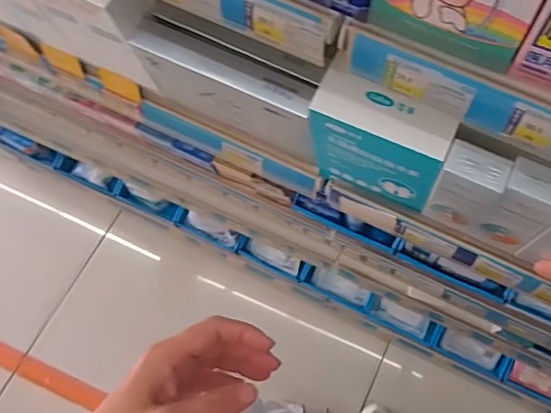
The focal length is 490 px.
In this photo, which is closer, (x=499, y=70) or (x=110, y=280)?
(x=499, y=70)

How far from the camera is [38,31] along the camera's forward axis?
0.584m

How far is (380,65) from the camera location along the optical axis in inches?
13.50

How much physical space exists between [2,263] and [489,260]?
1.957 meters

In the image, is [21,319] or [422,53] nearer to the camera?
[422,53]

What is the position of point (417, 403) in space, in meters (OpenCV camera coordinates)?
(0.401, 0.551, 1.335)

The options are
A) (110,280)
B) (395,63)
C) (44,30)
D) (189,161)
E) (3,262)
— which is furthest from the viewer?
(3,262)

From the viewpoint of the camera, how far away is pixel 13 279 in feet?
6.716

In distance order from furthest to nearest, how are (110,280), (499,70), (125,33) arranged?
(110,280)
(125,33)
(499,70)

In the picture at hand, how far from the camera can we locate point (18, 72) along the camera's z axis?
81.0cm

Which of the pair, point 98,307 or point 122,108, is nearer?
point 122,108

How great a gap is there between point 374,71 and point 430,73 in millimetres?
43

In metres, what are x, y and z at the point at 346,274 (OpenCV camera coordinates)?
(0.145, 0.134, 0.958)

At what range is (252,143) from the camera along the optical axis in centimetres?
53.8

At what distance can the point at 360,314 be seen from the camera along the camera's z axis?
43.92 inches

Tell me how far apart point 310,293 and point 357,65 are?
854mm

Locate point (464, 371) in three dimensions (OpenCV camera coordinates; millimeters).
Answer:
(421, 368, 1038)

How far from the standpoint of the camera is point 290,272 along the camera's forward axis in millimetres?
1146

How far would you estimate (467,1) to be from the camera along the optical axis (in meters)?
0.274

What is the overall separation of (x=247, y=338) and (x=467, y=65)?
0.792 ft

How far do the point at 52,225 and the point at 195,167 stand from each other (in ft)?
5.091

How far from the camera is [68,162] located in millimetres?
1317

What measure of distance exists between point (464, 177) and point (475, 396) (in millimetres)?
1086
